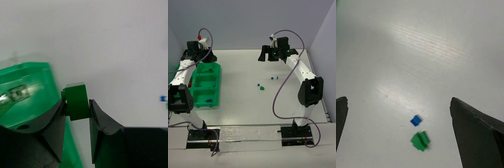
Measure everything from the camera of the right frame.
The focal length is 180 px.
tool tip to the blue lego near <415, 120> = 22 cm
the green lego near <420, 140> side-to-side offset relative to the gripper = right 4 cm
TCP approach distance the green lego near <420, 140> = 5 cm
